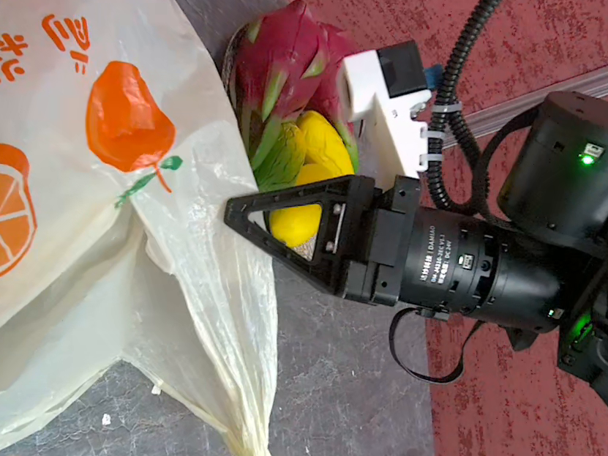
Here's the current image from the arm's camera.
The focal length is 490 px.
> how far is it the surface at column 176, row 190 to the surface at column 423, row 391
about 671mm
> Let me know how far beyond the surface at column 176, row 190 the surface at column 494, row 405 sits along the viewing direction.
about 591mm
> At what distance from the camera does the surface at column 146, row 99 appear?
about 253mm
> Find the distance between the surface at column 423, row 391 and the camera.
about 815mm
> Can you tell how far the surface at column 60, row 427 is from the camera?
about 289mm
